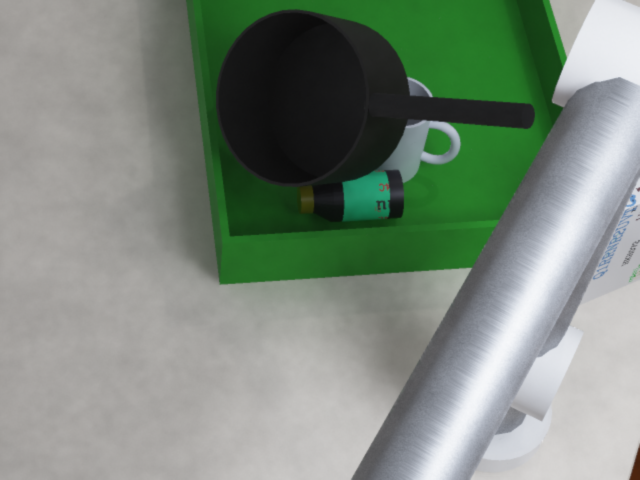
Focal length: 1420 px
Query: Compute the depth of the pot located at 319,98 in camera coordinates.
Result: 1.45 metres
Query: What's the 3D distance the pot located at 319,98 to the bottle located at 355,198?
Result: 0.11 metres
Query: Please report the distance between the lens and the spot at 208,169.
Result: 1.48 metres
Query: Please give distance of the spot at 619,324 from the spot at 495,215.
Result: 0.17 metres
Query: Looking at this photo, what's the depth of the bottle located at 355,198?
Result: 1.45 metres
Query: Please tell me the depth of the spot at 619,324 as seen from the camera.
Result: 1.45 metres
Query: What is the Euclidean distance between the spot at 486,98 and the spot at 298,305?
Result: 0.35 metres
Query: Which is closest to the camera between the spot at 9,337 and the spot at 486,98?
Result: the spot at 9,337
